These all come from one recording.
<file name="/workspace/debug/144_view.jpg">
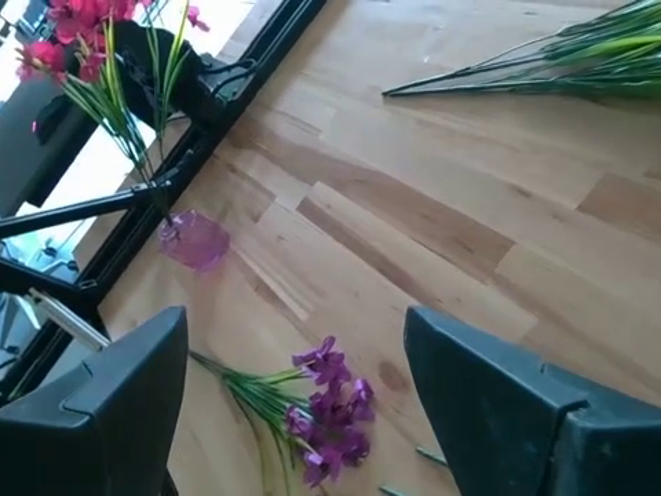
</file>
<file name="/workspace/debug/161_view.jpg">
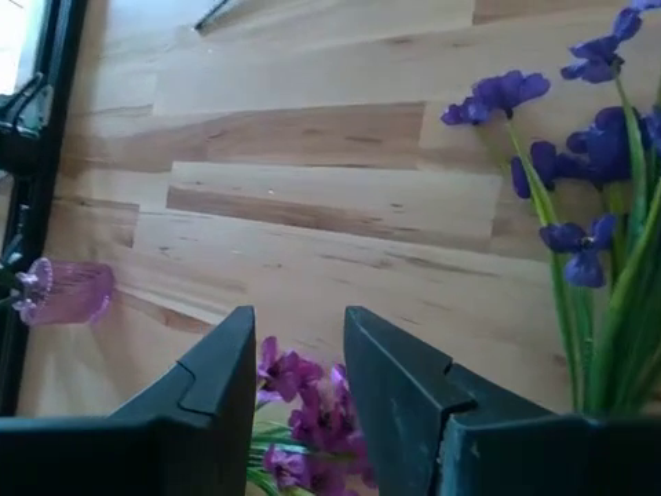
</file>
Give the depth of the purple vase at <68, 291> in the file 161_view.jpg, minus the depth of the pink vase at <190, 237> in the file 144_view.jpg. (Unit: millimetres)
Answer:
-120 millimetres
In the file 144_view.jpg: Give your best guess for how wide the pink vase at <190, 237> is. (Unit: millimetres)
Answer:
roughly 84 millimetres
